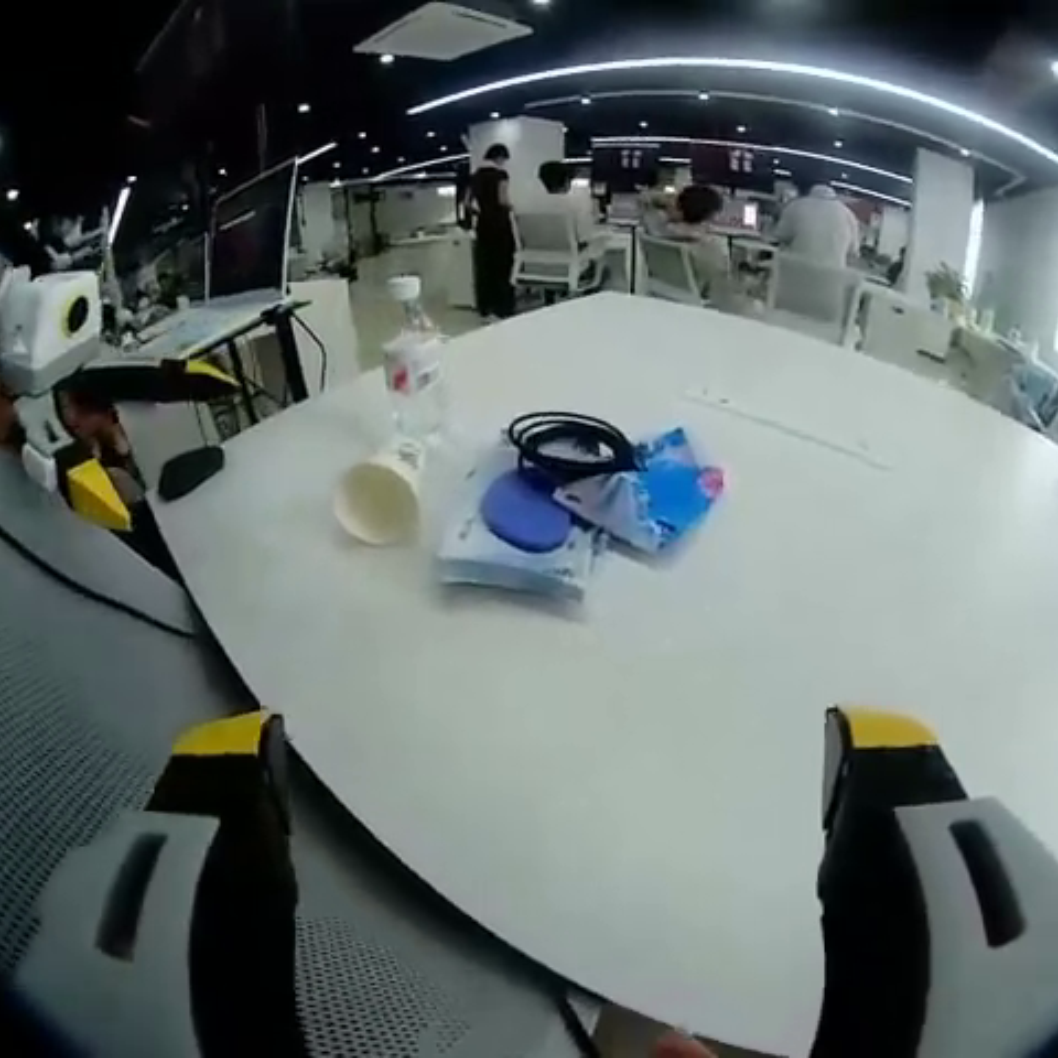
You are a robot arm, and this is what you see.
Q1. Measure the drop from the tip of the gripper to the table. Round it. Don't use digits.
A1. eleven centimetres

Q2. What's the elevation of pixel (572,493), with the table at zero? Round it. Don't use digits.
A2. two centimetres

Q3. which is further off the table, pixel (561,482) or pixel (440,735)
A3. pixel (561,482)

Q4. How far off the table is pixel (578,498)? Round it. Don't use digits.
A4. two centimetres

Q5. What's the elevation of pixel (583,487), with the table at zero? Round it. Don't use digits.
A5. three centimetres

